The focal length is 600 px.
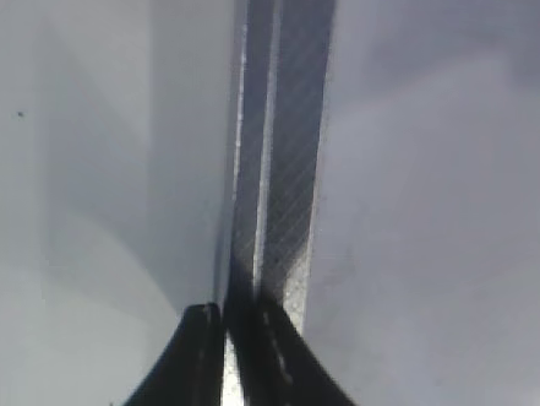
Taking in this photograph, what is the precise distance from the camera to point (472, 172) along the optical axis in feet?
0.429

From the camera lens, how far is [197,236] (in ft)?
0.424

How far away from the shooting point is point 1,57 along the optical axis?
4.45 inches

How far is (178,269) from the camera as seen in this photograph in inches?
5.17

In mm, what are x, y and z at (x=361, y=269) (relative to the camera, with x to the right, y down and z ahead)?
(20, 14, 134)

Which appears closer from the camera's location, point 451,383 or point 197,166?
point 197,166

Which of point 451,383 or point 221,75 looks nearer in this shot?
point 221,75

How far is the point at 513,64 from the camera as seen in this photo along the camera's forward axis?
125mm

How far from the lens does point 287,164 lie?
12.6cm

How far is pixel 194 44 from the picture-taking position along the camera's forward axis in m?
0.117

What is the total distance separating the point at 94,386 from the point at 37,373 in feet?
0.043

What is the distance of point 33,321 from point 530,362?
114 mm

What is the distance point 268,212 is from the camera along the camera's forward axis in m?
0.128

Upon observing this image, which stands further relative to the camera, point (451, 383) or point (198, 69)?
point (451, 383)

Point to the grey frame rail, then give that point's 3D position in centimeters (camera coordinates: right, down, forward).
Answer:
(289, 98), at (0.4, -2.1, 12.2)

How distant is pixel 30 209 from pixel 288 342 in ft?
0.202

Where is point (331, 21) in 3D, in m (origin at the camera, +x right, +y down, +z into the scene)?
(0.012, -0.035, 0.118)

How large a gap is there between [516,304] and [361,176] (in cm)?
4.8
